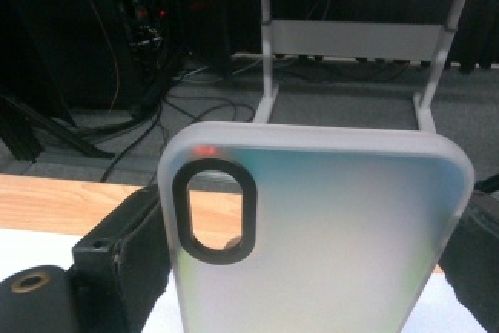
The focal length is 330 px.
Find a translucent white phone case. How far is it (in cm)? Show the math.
Pixel: (313, 260)
Endpoints: (169, 244), (446, 244)
Apparent span = 446 − 169 = 277 px
Physical span ≈ 6.6 cm
Depth = focal length × physical span / apparent span = 330 × 6.6 / 277 = 7.9 cm
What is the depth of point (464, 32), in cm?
176.2
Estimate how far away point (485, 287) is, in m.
0.075
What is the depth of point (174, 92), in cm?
179.0
